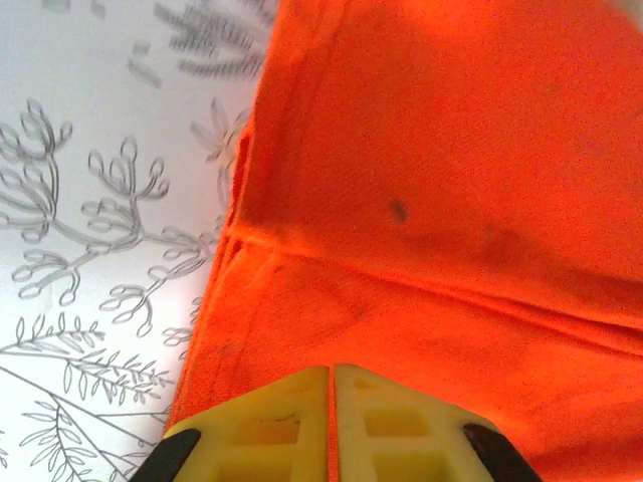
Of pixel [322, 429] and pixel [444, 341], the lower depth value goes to pixel [322, 429].
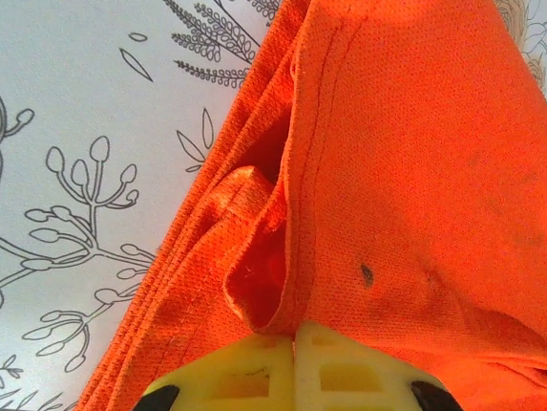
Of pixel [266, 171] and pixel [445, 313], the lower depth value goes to pixel [266, 171].
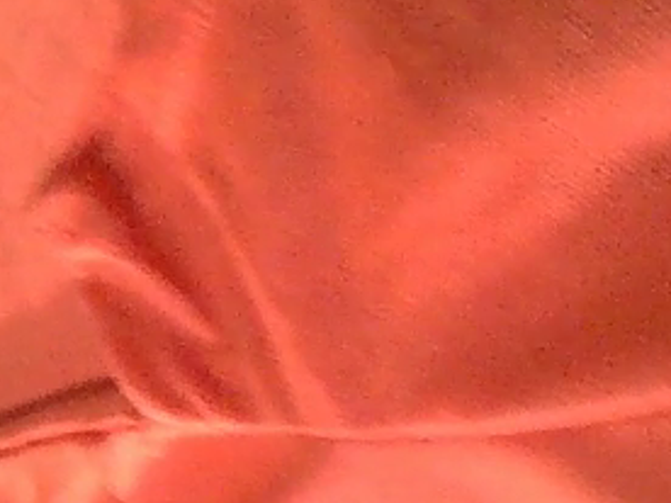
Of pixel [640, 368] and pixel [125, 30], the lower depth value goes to pixel [640, 368].
